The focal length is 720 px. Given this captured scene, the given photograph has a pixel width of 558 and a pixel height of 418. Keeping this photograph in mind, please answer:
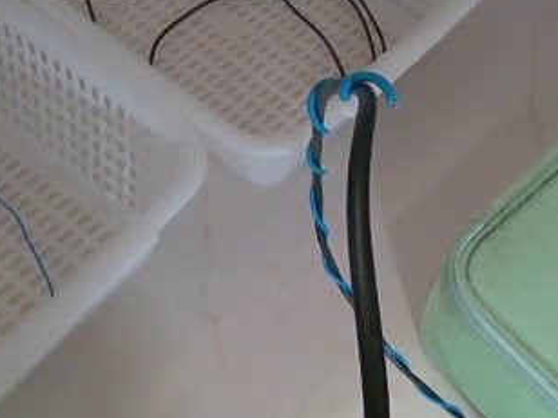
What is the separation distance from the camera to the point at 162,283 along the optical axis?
1.518 feet

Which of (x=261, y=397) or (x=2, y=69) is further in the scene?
(x=2, y=69)

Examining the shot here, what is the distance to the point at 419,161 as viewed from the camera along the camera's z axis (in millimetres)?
514

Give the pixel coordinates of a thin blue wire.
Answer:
(312, 105)

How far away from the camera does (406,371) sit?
434mm

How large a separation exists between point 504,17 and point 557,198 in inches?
9.94

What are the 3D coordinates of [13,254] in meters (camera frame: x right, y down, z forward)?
(-0.163, 0.029, 0.465)

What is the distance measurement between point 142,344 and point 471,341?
198 millimetres

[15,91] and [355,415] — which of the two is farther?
[15,91]

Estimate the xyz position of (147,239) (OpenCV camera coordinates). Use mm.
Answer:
(-64, 15, 362)

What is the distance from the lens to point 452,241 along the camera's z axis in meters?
0.480

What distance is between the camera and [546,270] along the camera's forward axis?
0.371 meters

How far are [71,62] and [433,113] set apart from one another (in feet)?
0.856

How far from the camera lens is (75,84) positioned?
1.413ft

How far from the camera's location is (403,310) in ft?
1.487

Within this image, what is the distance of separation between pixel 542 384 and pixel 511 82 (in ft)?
0.957

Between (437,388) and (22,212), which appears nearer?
(437,388)

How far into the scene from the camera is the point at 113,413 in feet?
1.378

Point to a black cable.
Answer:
(366, 261)
